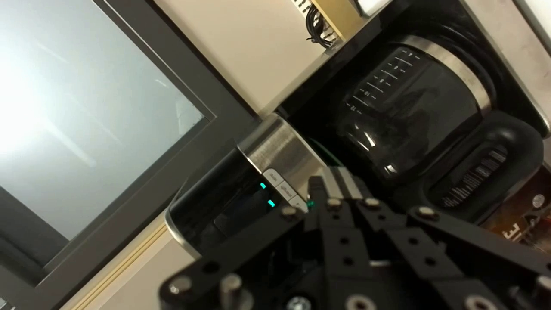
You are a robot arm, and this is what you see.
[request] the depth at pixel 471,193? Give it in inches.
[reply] 10.8 inches
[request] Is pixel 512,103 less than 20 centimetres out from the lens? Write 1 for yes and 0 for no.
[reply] 0
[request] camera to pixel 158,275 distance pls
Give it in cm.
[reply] 57.1 centimetres
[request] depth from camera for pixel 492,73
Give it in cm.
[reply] 29.5 centimetres
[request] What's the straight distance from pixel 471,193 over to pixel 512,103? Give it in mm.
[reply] 104 millimetres
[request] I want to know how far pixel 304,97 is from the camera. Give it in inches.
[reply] 12.6 inches
